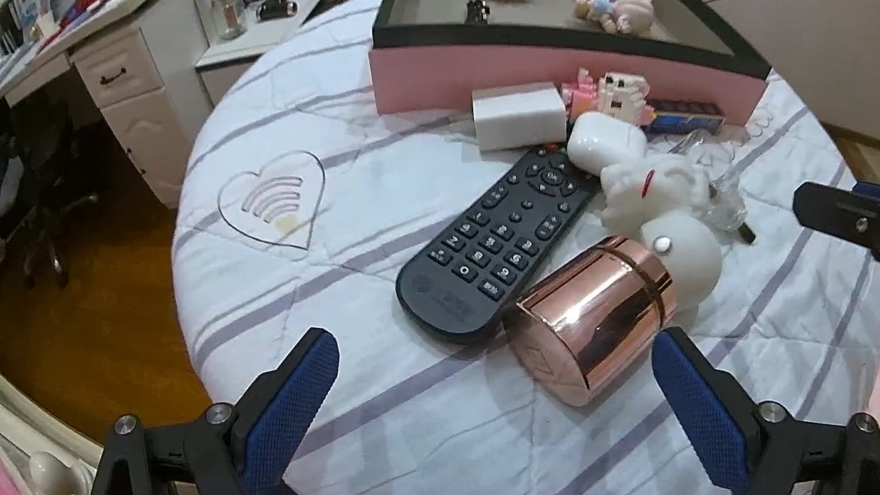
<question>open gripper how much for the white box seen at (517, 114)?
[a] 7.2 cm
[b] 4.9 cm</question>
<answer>[b]</answer>
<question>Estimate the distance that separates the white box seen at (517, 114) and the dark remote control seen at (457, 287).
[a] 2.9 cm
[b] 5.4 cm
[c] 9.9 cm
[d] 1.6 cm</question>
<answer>[c]</answer>
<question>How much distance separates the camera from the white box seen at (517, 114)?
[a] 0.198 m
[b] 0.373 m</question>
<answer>[a]</answer>
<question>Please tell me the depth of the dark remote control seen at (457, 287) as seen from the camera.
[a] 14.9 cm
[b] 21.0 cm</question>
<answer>[a]</answer>
